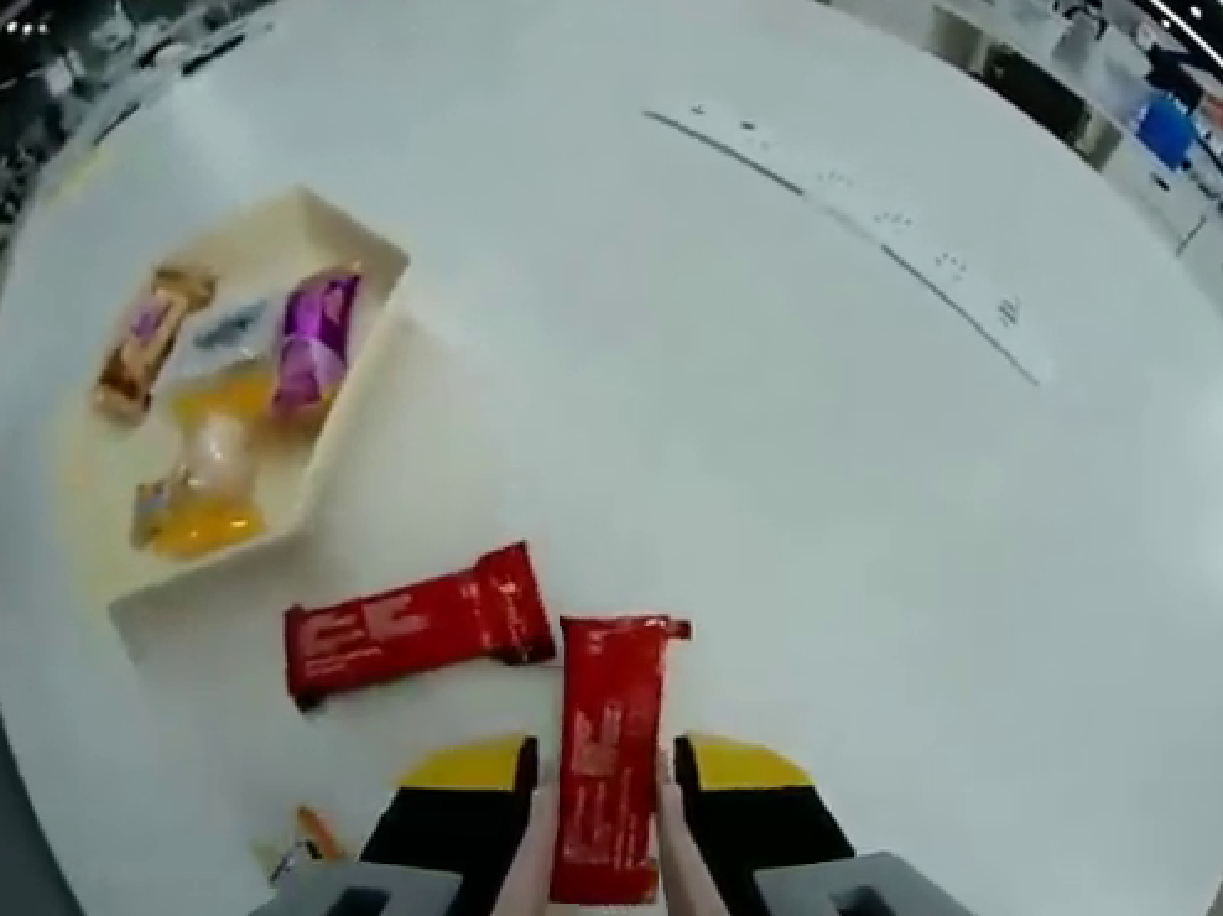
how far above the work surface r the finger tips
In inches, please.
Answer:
1.2
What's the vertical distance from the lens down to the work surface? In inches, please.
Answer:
6.7
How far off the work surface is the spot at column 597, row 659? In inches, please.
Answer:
1.0
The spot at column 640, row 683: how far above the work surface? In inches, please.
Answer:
1.0
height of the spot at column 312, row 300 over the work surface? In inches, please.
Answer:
0.9
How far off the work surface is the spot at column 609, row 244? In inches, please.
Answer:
0.0
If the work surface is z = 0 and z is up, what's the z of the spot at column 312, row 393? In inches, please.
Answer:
0.8
